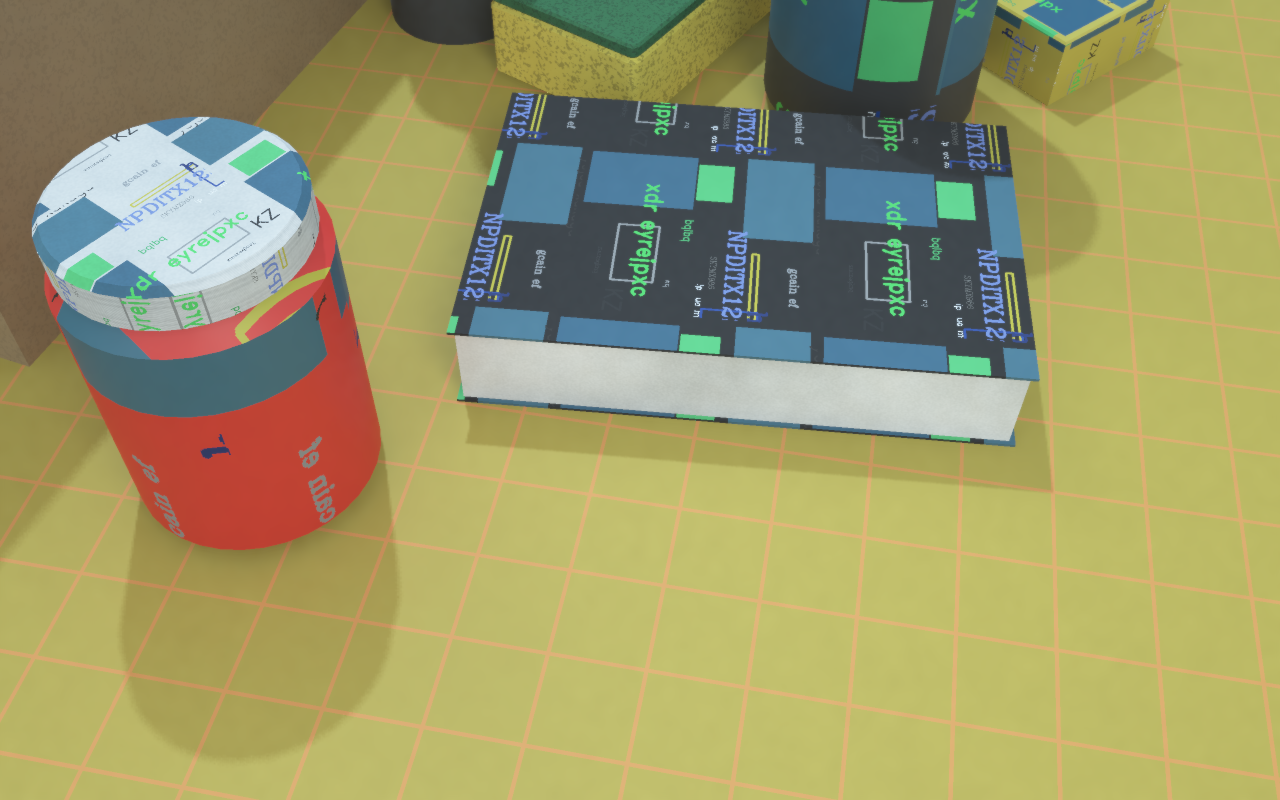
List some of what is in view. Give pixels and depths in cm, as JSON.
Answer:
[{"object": "jar", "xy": [212, 327], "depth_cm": 31.6}]

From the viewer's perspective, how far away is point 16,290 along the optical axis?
415 mm

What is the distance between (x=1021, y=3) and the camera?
522mm

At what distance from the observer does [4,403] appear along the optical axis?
0.421 metres

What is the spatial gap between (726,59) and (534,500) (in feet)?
0.788

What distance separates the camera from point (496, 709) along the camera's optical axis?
35.1 centimetres

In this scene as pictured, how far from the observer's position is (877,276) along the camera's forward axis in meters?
0.415

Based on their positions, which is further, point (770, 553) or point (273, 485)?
point (770, 553)

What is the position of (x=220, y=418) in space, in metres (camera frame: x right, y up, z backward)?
(-0.108, -0.005, -0.333)

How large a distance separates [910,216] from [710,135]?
0.078m

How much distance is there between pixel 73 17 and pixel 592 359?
0.641 ft

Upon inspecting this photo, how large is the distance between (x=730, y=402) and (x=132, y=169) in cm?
18.8

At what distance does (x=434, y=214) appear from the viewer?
48.2 cm

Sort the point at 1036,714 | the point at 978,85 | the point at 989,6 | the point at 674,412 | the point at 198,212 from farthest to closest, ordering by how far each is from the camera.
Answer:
the point at 978,85, the point at 989,6, the point at 674,412, the point at 1036,714, the point at 198,212

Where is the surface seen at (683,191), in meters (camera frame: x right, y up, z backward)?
(0.015, 0.071, -0.441)

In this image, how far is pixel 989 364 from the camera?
1.282ft

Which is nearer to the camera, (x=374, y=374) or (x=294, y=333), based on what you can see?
(x=294, y=333)

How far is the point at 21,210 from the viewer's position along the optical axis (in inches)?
16.04
